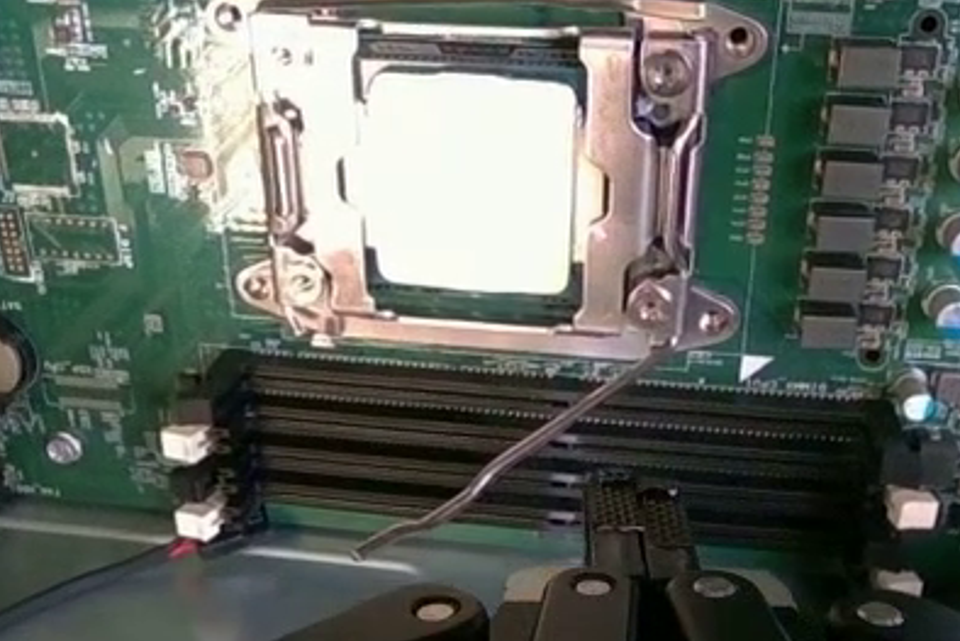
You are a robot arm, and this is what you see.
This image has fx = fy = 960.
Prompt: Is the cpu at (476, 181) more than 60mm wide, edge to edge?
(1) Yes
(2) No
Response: (2) No

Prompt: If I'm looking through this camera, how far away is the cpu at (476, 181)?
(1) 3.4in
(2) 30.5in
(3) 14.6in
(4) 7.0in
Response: (4) 7.0in

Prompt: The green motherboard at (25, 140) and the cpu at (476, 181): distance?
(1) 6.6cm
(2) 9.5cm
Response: (2) 9.5cm

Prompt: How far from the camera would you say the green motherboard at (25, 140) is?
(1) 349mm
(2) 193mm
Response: (2) 193mm

